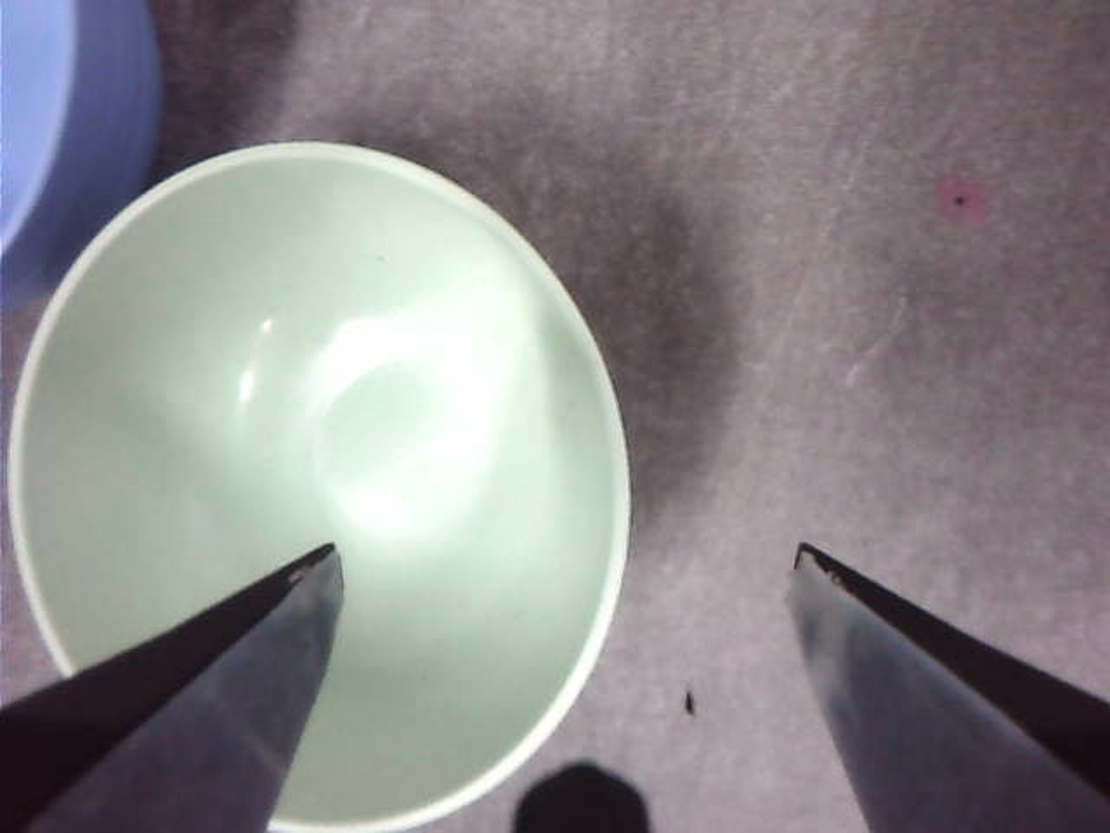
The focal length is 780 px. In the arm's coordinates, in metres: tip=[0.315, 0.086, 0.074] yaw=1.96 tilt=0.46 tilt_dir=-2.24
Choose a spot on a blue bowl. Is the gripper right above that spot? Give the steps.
Blue bowl: pixel (78, 78)
Going straight down, the gripper lands at: (591, 549)
Error right in the image ≈ -0.109 m
Error up in the image ≈ 0.096 m
Image right, in the arm's axes = (cos(yaw), sin(yaw)) = (cos(1.96), sin(1.96)) = (-0.379, 0.925)
Image up, in the arm's axes = (-sin(yaw), cos(yaw)) = (-0.925, -0.379)
Move = error right · image right + error up · image up = -0.109 · (-0.379, 0.925) + 0.096 · (-0.925, -0.379) = (-0.047, -0.137) m
Target = tip + move = (0.315, 0.086) + (-0.047, -0.137) = (0.268, -0.051) m
Length of the move = √((-0.047)² + (-0.137)²) = 0.145 m
Lined up (within 0.02 m)? 0.145 ≥ 0.02, so no
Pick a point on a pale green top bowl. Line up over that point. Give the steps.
Pale green top bowl: pixel (306, 347)
Going straight down, the gripper lands at: (591, 549)
Error right in the image ≈ -0.083 m
Error up in the image ≈ 0.045 m
Image right, in the arm's axes = (cos(yaw), sin(yaw)) = (cos(1.96), sin(1.96)) = (-0.379, 0.925)
Image up, in the arm's axes = (-sin(yaw), cos(yaw)) = (-0.925, -0.379)
Move = error right · image right + error up · image up = -0.083 · (-0.379, 0.925) + 0.045 · (-0.925, -0.379) = (-0.010, -0.094) m
Target = tip + move = (0.315, 0.086) + (-0.010, -0.094) = (0.305, -0.008) m
Length of the move = √((-0.010)² + (-0.094)²) = 0.095 m
Lined up before moving (within 0.02 m)? 0.095 ≥ 0.02, so no
